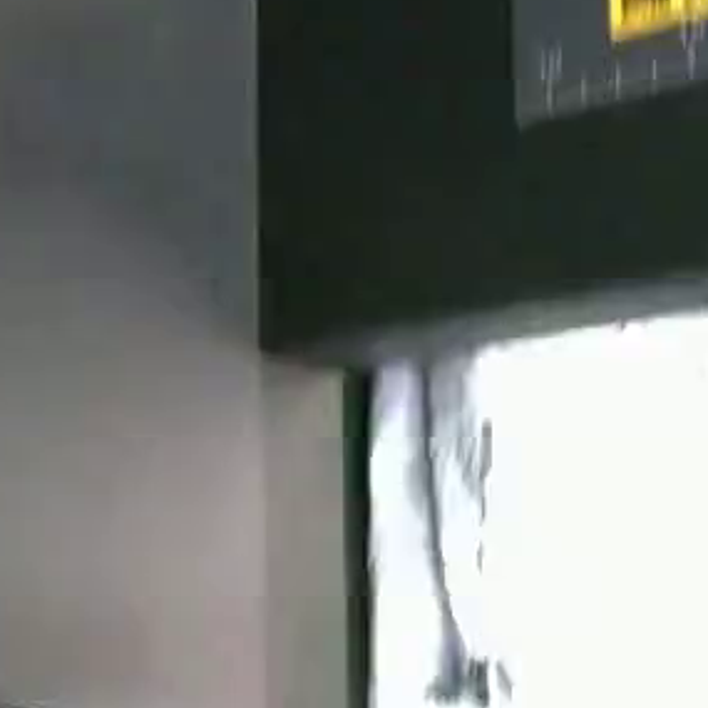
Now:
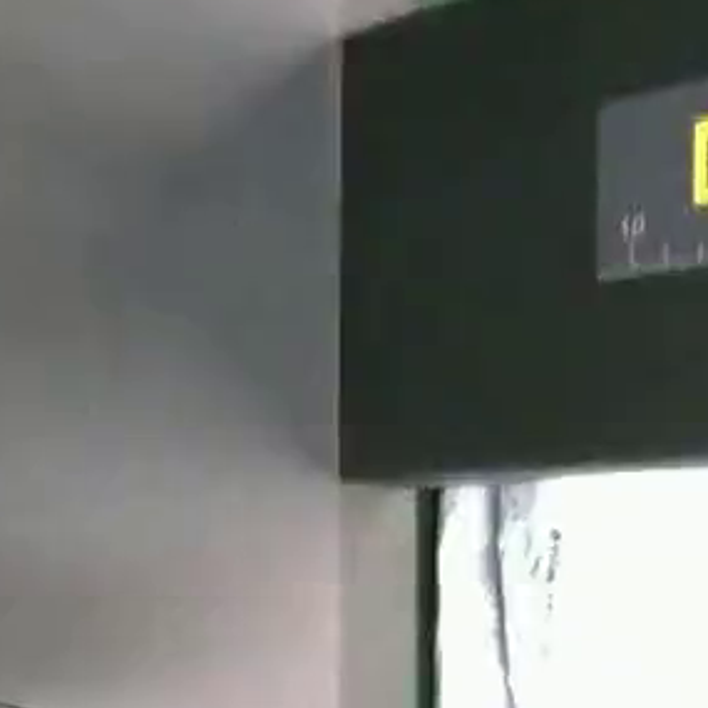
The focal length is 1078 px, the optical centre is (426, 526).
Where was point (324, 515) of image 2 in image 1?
[244, 397]
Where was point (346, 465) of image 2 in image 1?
[266, 326]
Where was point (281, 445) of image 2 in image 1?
[201, 312]
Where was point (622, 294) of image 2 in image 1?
[540, 133]
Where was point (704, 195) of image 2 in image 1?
[620, 24]
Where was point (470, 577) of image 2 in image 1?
[403, 486]
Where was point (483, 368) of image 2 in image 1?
[402, 224]
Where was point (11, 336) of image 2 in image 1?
out of view
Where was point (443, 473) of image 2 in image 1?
[370, 330]
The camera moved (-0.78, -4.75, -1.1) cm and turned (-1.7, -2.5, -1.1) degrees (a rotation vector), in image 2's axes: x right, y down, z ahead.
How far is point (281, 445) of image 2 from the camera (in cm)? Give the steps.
Same point in image 1: (201, 312)
Lens distortion: small
Corrected for the turn = (201, 312) rotated by (1.7, 2.5, 1.1) degrees = (253, 277)
Disparity in y = 277 − 445 = -168 px
Pixels from centre = 277 − 526 = -249 px
Depth = (focal length × move down − pixels from centre × move ahead) ÷ disparity = (1078 × (-4.75) − (-249) × (-1.1)) ÷ (-168) = (-5120.5 − 273.9) ÷ (-168) = -5394.4 ÷ (-168) = 32.1 cm
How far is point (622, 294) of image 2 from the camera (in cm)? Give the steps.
Same point in image 1: (540, 133)
Lens distortion: small
Corrected for the turn = (540, 133) rotated by (1.7, 2.5, 1.1) degrees = (597, 97)
Disparity in y = 97 − 294 = -197 px
Pixels from centre = 97 − 526 = -429 px
Depth = (focal length × move down − pixels from centre × move ahead) ÷ disparity = (1078 × (-4.75) − (-429) × (-1.1)) ÷ (-197) = (-5120.5 − 471.9) ÷ (-197) = -5592.4 ÷ (-197) = 28.4 cm
